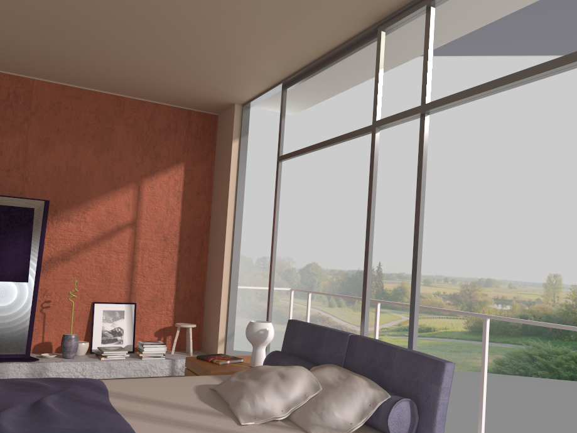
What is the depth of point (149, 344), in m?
6.05
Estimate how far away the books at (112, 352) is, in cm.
587.6
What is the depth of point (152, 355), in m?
6.05
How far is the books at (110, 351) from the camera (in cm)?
588.1
